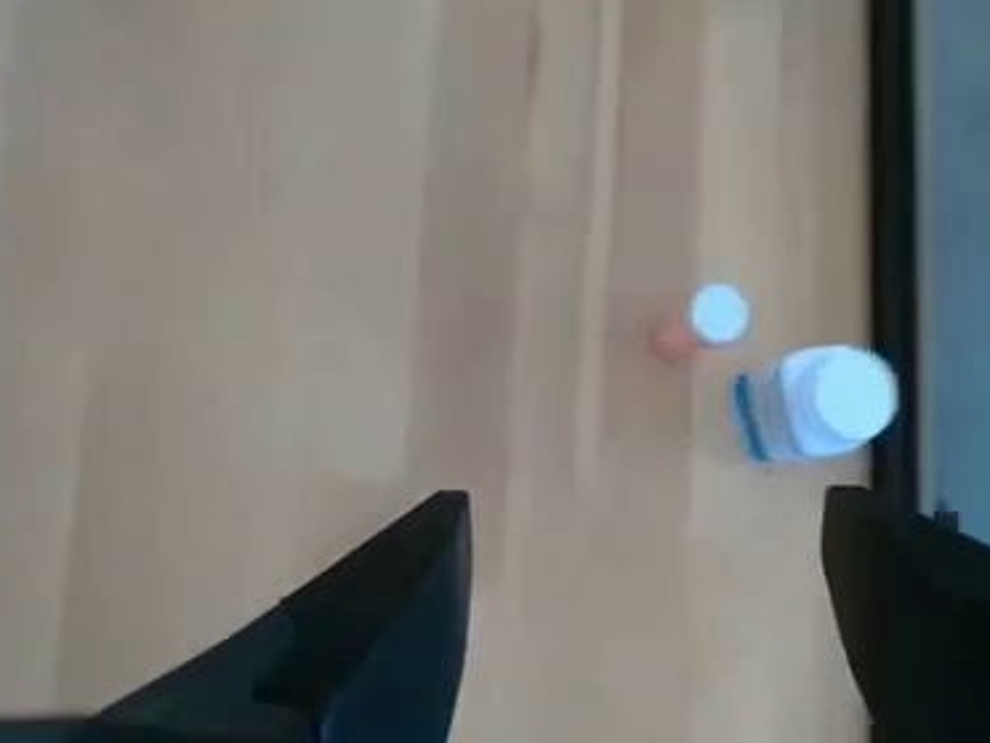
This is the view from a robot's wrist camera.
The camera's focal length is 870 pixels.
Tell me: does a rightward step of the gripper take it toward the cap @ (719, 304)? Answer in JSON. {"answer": true}
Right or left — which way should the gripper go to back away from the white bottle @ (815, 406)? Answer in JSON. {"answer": "left"}
